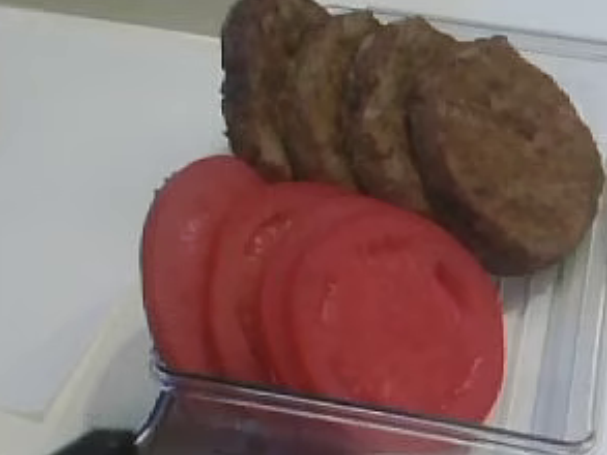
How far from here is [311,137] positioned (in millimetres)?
348

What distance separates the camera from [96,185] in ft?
1.393

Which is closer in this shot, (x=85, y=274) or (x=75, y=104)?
(x=85, y=274)

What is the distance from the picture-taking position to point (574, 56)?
0.397m

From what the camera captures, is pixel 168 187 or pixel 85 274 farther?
pixel 85 274

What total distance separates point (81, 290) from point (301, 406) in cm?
12.8

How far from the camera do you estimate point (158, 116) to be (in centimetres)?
45.2

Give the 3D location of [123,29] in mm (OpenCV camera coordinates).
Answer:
(-82, -91, 495)

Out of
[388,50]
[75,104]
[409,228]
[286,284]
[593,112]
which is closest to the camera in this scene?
[286,284]

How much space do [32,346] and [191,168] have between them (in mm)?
98

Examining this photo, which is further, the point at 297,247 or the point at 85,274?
the point at 85,274

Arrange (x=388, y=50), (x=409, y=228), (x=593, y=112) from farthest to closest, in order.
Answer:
1. (x=593, y=112)
2. (x=388, y=50)
3. (x=409, y=228)

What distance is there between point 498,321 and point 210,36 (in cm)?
21.9

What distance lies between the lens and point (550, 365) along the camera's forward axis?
0.347 m

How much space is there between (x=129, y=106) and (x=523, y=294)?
0.194 m

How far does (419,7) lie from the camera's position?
19.57 inches

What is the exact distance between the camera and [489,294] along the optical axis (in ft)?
1.125

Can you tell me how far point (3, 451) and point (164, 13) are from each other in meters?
0.231

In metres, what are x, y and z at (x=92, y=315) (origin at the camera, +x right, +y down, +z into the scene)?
(-0.075, 0.032, 0.378)

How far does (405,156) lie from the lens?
350 mm

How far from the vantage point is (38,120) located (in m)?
0.454

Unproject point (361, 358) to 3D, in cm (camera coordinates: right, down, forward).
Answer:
(1.7, 4.0, 30.7)

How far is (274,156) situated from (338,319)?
6.7cm
